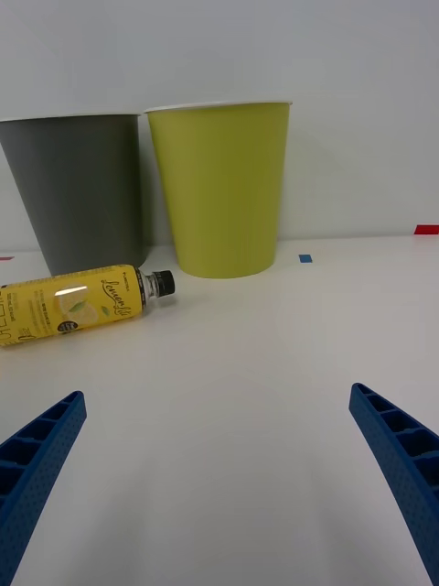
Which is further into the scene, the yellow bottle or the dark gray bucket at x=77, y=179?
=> Of the yellow bottle and the dark gray bucket at x=77, y=179, the more remote from the camera is the dark gray bucket.
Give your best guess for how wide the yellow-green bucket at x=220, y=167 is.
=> The width of the yellow-green bucket at x=220, y=167 is 0.170 m.
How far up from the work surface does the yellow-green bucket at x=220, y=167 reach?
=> As it sits, the yellow-green bucket at x=220, y=167 is 0.225 m tall.
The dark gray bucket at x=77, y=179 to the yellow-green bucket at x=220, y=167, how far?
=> The dark gray bucket at x=77, y=179 and the yellow-green bucket at x=220, y=167 are 0.191 m apart.
